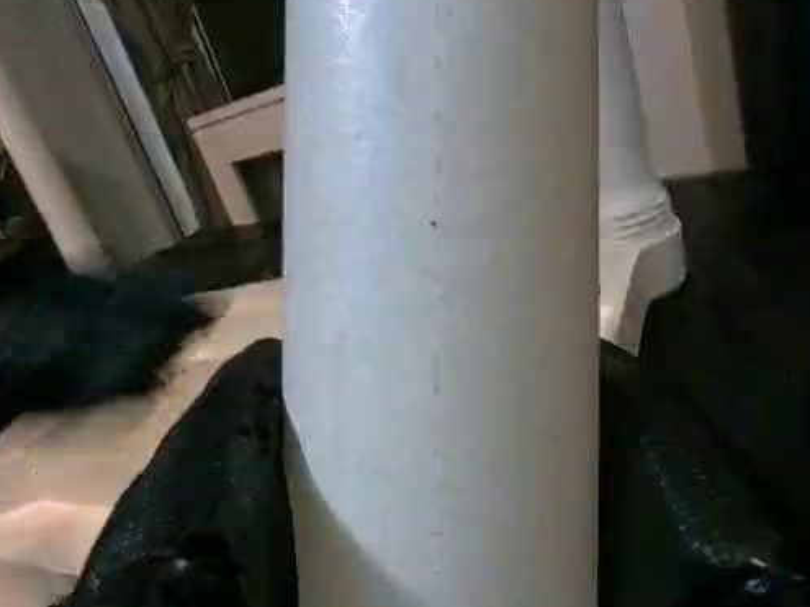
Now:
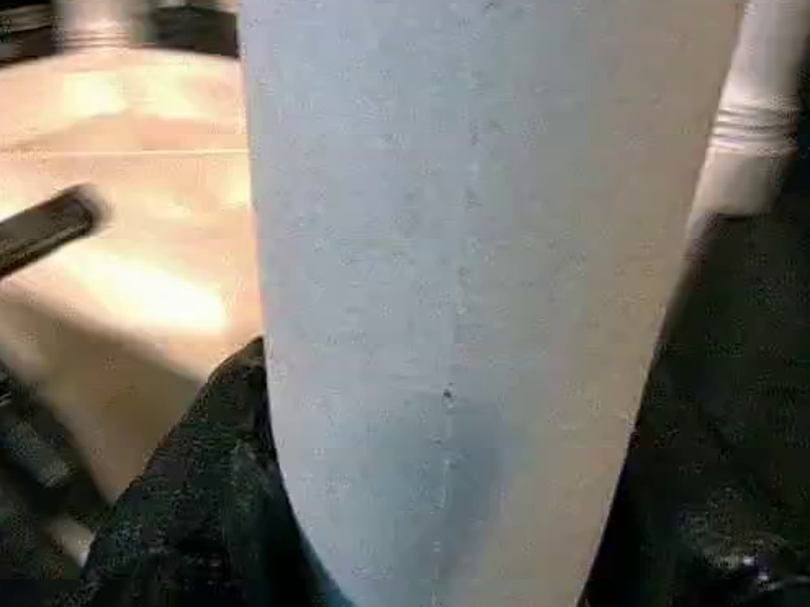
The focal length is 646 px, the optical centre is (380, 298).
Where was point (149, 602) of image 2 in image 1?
on the gripper
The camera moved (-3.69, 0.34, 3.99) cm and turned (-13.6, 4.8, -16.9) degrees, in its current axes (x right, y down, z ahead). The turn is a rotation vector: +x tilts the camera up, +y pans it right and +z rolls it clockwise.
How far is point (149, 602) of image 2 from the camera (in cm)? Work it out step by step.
Match in image 1: it moves with the camera, so can't triangulate
Estimated depth ≈ 5.8 cm
